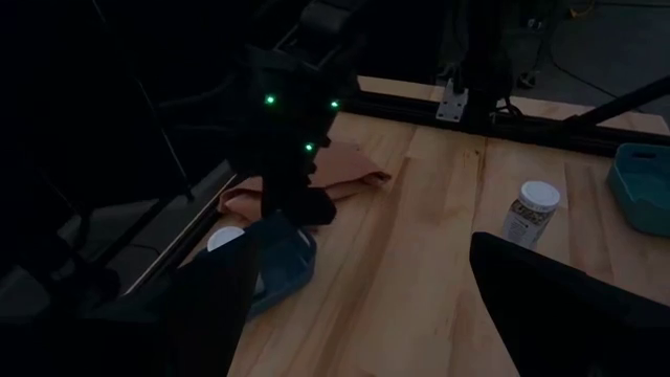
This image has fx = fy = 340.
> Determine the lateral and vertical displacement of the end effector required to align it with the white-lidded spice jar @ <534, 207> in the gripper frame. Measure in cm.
right: 23.2, down: 10.5
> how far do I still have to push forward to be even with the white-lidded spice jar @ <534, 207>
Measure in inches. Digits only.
11.3
